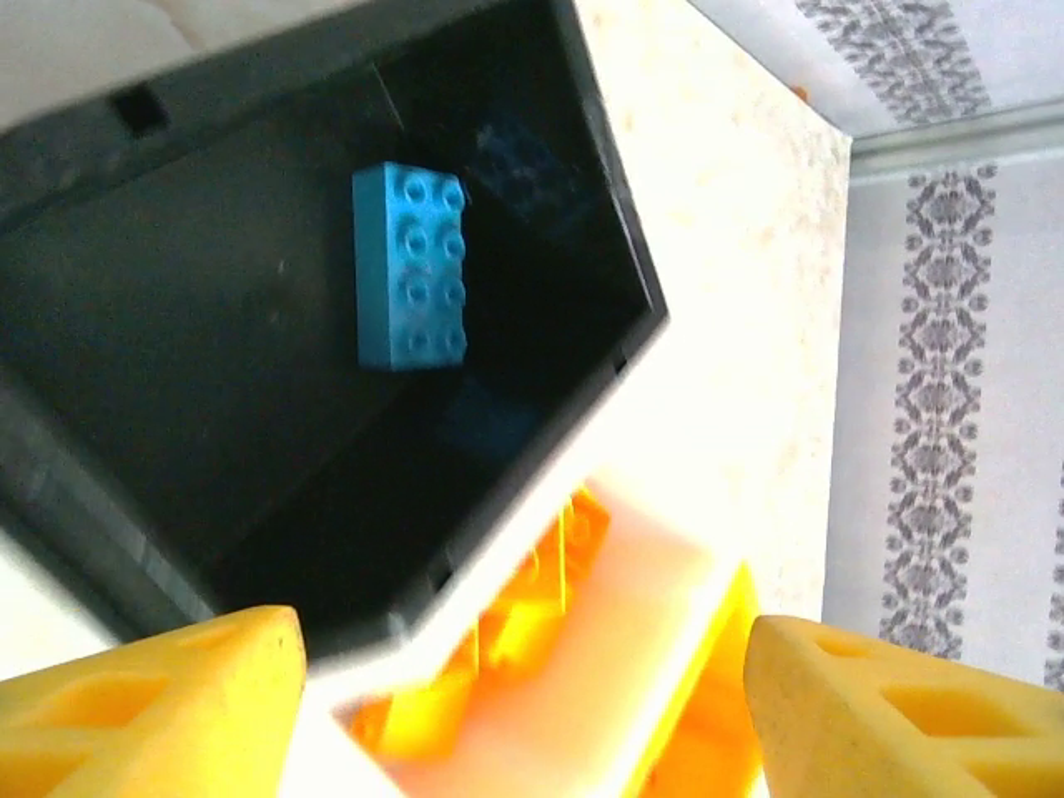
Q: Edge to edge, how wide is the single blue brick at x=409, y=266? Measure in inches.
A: 1.4
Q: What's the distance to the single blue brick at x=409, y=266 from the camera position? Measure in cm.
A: 21.6
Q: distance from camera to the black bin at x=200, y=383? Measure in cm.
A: 18.6
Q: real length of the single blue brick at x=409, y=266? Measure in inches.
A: 2.6
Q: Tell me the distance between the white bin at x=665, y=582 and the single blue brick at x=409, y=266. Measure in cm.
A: 17.1
